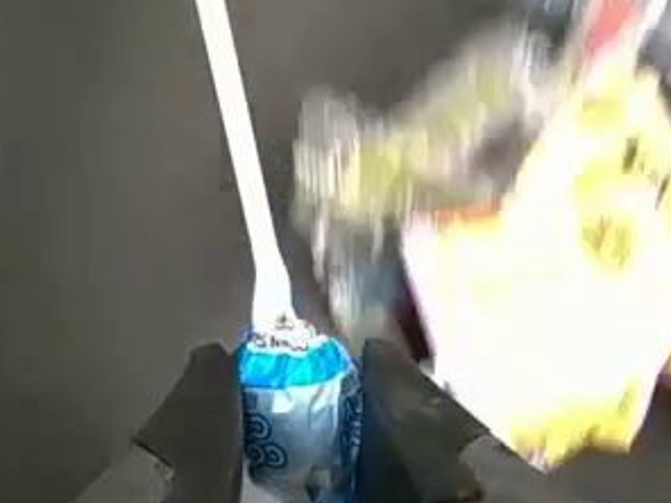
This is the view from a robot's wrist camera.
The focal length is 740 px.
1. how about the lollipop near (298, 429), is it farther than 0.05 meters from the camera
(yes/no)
Yes.
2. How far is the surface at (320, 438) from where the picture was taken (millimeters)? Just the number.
90
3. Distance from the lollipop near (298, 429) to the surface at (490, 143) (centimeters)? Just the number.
16.5
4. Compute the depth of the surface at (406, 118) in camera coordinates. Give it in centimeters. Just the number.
24.6
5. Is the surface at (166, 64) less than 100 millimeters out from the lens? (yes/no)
No.
